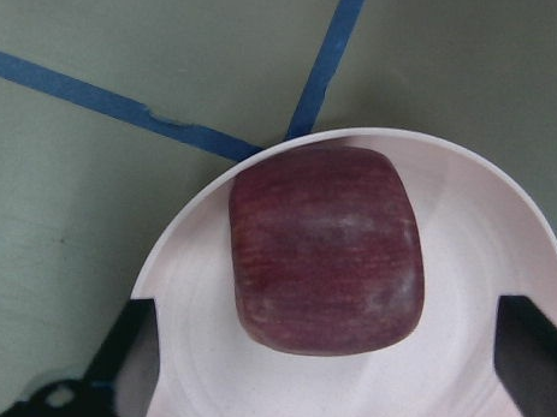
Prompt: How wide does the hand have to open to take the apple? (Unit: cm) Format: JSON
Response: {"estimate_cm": 6.0}

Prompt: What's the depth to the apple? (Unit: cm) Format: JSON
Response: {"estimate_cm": 17.2}

